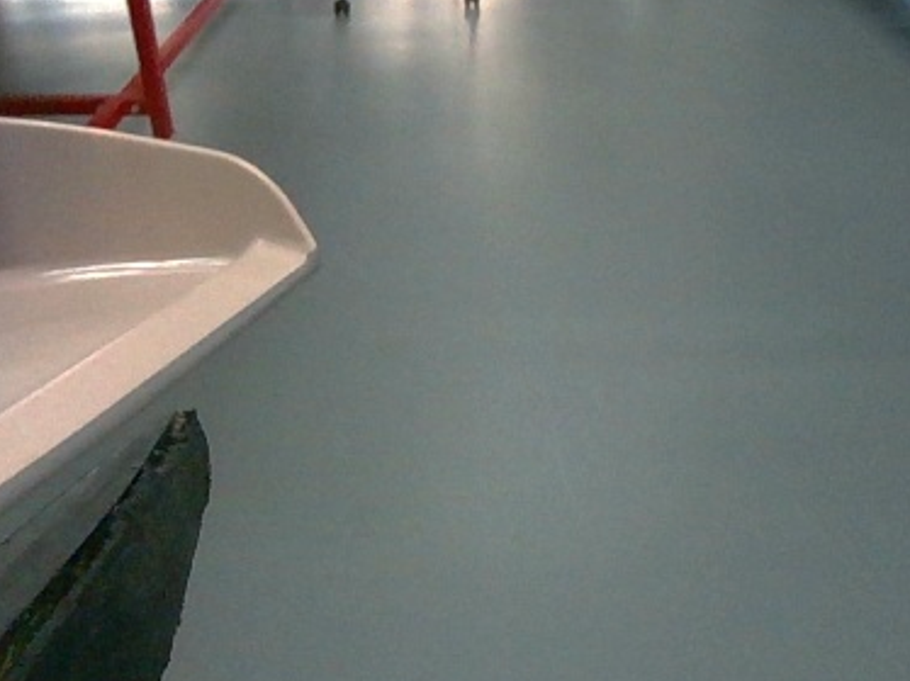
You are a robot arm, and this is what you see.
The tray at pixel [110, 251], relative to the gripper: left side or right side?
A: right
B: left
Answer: B
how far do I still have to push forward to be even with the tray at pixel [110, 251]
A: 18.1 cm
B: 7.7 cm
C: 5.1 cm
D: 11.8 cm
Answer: A
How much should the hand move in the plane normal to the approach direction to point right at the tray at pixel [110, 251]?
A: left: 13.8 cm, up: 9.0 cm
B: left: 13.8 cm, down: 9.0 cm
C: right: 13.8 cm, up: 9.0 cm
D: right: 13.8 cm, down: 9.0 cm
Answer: B
